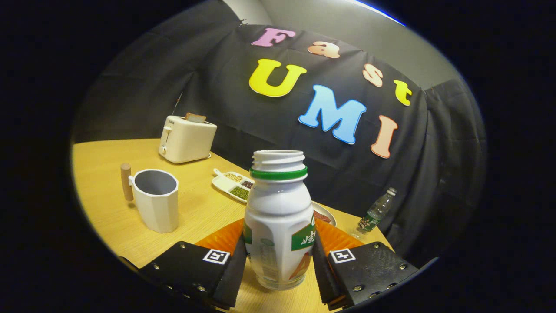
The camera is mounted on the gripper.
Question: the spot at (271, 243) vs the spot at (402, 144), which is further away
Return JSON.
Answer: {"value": "spot at (402, 144)"}

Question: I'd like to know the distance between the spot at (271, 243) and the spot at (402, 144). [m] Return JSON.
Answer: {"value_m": 1.021}

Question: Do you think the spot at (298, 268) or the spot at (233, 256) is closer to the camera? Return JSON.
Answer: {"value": "spot at (233, 256)"}

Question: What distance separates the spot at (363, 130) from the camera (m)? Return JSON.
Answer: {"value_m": 0.700}

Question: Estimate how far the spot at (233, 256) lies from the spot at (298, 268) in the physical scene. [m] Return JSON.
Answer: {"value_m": 0.063}

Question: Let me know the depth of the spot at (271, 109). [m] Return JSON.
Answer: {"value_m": 0.736}

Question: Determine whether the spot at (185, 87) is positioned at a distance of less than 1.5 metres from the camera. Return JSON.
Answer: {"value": true}

